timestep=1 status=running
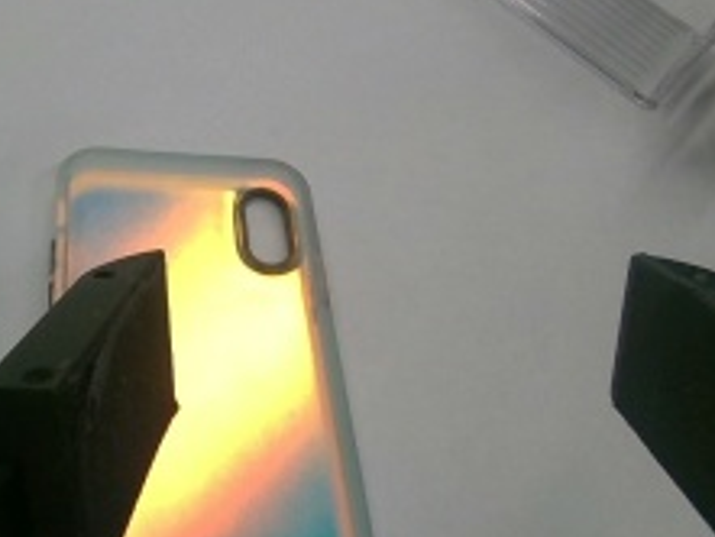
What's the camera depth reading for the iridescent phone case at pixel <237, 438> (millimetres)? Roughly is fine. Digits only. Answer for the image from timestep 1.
178
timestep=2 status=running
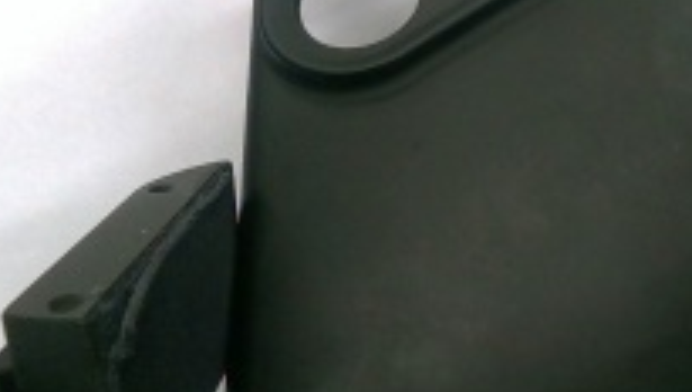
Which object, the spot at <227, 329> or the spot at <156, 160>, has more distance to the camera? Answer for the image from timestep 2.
spot at <156, 160>
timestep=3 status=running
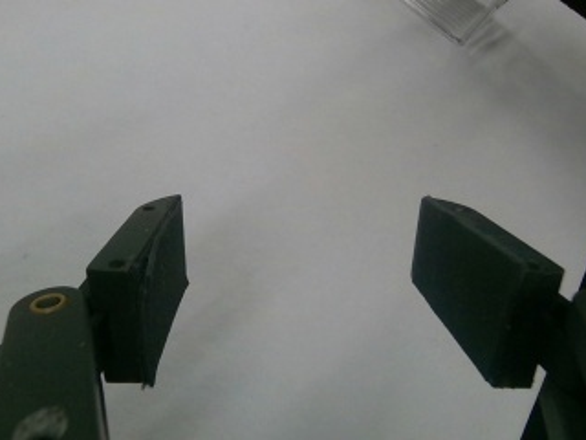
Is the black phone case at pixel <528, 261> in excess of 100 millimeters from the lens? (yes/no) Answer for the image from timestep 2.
no
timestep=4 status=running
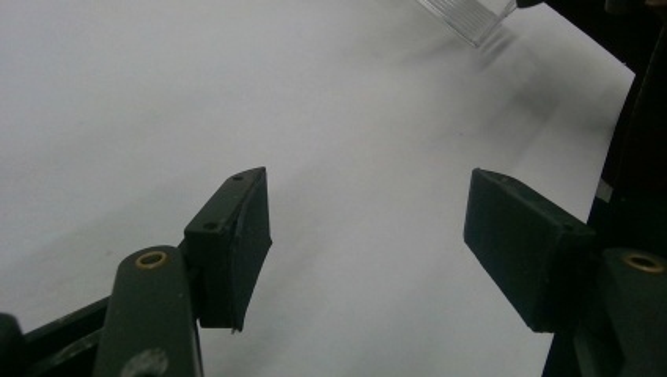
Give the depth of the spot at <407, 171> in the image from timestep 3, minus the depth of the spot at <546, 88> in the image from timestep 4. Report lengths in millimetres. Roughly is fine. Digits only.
-108
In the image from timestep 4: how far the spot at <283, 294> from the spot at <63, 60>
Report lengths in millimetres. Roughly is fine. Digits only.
161
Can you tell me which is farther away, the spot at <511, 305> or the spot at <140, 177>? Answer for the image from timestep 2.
spot at <140, 177>
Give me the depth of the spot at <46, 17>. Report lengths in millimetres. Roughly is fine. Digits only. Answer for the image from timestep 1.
236
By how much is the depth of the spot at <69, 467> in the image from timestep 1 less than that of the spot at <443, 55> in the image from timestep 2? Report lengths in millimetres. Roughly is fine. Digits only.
24
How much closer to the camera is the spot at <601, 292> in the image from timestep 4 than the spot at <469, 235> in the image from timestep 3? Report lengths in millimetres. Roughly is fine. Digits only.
24
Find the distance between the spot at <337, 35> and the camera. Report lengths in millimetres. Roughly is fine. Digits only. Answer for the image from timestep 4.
264
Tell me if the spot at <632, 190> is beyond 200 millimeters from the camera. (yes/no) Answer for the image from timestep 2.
no
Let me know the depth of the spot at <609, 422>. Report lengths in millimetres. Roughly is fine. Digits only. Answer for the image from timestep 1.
223
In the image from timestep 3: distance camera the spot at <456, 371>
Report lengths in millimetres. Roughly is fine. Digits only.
184
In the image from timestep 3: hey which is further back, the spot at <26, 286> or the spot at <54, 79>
spot at <54, 79>
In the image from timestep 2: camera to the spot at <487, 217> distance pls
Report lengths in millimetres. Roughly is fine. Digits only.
84
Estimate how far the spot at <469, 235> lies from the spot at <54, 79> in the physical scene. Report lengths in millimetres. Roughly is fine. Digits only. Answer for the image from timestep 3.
187
